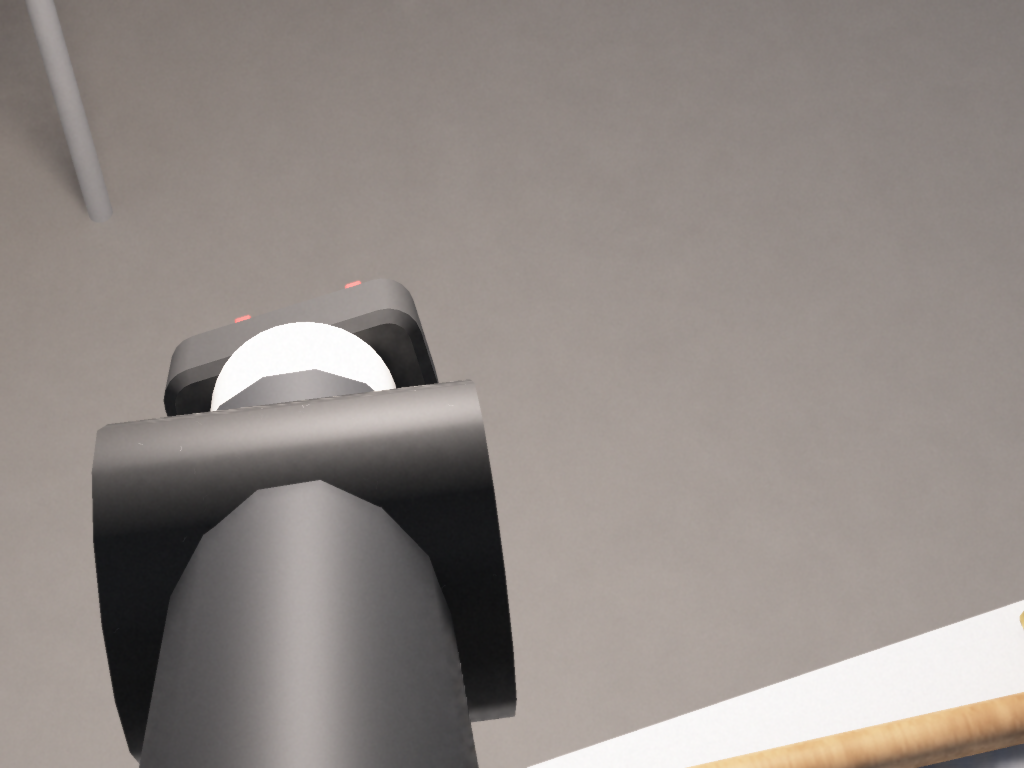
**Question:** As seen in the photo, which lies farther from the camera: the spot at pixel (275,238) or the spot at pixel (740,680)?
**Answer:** spot at pixel (275,238)

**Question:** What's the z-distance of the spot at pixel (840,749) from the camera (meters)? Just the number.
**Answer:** 0.94

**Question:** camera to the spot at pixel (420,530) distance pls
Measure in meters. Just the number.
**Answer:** 0.48

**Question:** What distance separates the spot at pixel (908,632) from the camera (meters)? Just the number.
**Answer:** 1.89

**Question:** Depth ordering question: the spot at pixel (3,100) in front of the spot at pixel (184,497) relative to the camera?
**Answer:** No.

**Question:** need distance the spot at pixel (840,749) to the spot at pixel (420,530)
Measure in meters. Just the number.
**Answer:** 0.52

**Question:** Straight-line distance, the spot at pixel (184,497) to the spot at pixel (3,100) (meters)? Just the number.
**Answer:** 1.96

